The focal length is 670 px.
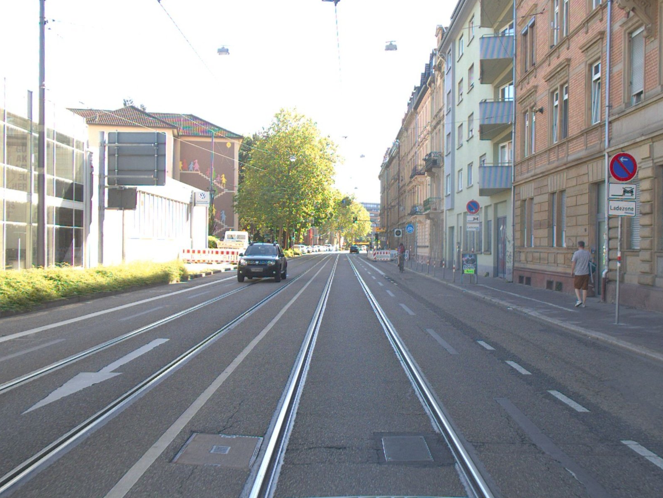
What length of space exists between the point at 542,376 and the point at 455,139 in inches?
1511

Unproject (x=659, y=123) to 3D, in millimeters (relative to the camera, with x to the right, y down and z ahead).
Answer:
(7911, -2878, 15945)

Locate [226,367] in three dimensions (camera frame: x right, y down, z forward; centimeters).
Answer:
(-130, 139, 840)

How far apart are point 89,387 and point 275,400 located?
6.72 ft

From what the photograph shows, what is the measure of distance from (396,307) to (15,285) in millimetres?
9000

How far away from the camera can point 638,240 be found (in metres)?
17.6

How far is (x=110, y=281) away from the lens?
2184cm

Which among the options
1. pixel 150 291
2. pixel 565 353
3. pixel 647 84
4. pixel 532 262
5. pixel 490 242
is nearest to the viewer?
pixel 565 353

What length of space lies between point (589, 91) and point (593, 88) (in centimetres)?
16

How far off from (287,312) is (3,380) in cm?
830

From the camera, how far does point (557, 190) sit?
23802 millimetres

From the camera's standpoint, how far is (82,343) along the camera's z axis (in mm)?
10261

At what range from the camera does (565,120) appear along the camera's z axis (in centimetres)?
2342

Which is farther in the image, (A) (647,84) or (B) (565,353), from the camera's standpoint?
(A) (647,84)

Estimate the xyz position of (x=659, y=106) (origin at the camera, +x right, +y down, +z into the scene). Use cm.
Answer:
(796, -330, 1604)

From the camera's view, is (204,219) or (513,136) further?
(204,219)

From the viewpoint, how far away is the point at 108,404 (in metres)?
6.36

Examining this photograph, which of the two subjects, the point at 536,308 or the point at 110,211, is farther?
the point at 110,211

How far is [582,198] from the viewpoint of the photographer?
21126 mm

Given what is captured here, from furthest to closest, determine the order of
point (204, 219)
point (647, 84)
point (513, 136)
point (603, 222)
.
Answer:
1. point (204, 219)
2. point (513, 136)
3. point (603, 222)
4. point (647, 84)

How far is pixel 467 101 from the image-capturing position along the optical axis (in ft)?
135

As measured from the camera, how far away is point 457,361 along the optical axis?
9113 millimetres

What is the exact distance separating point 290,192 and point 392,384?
68.9 meters
